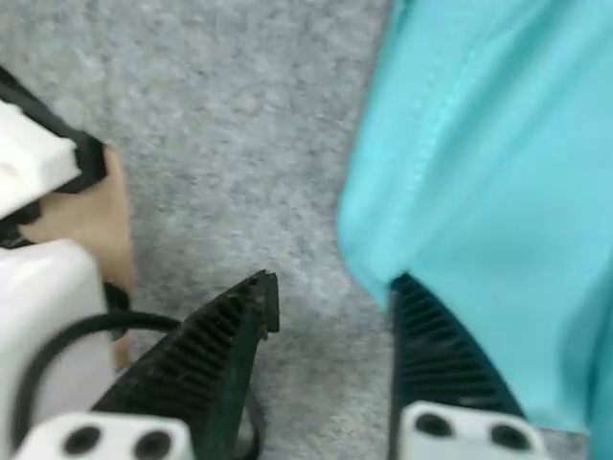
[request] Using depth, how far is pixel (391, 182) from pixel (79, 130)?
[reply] 81mm
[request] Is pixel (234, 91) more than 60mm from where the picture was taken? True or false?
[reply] true
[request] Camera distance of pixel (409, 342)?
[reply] 96mm
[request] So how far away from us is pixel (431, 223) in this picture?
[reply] 109mm
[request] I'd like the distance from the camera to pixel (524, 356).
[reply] 121mm
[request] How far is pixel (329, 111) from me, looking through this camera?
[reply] 102mm
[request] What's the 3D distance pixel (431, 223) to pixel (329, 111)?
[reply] 38mm
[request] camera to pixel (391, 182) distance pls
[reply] 106mm
